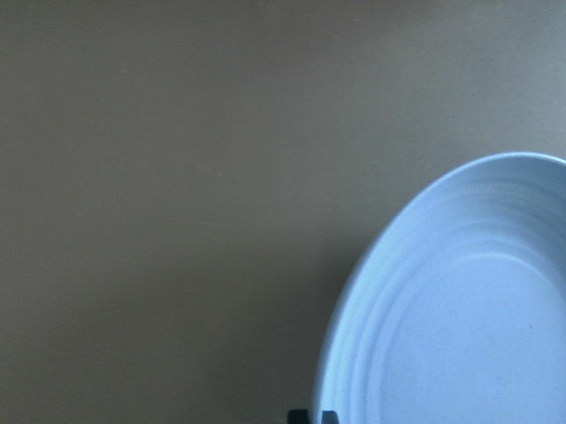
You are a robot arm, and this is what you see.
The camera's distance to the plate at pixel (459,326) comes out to 0.20 m.
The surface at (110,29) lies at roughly 0.20 m from the camera.
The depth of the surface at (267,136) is 0.21 m.
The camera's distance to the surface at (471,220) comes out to 0.20 m.
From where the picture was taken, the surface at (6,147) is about 0.19 m away.
